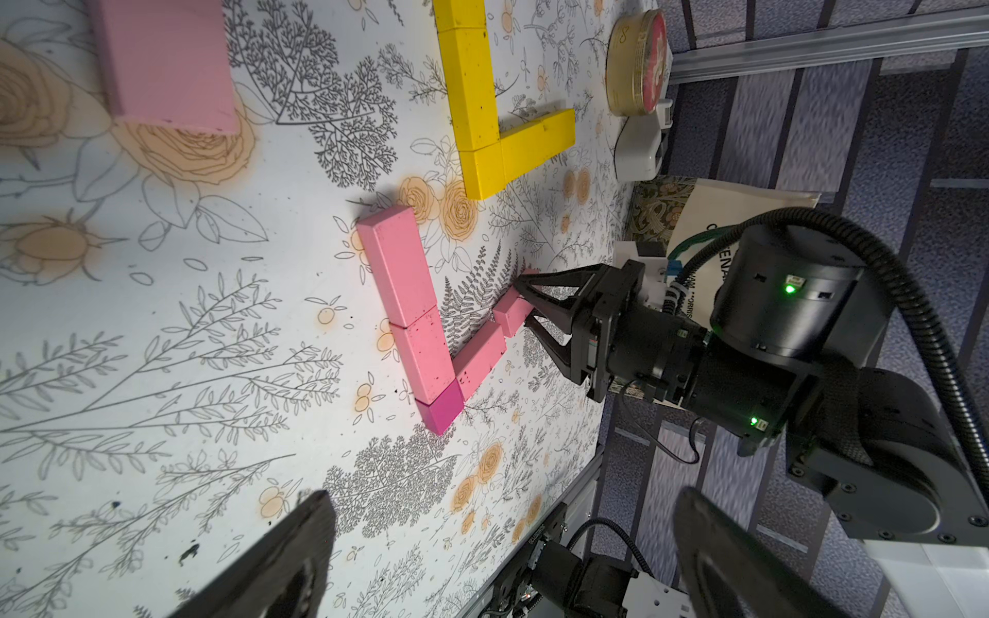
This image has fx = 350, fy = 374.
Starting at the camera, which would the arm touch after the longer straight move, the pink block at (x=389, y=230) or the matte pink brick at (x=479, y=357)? the matte pink brick
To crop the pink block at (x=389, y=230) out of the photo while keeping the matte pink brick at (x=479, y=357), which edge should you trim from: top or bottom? top
